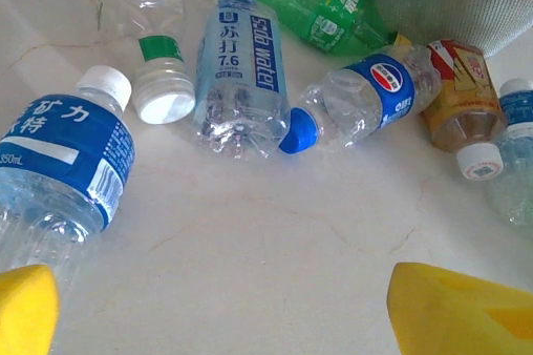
(1) Take the blue-capped bottle near (241,116) as the reference point: in the frame, is the blue-labelled bottle near (48,192) up or down from it?
Solution: Down.
(2) Relative to the blue-labelled bottle near (48,192), tell me if the blue-capped bottle near (241,116) is right or left in the image.
Solution: Right.
(3) Can you tell me whether moving the gripper 30 cm forward would bring its fingertips beyond the blue-capped bottle near (241,116)? True or false?
Solution: True.
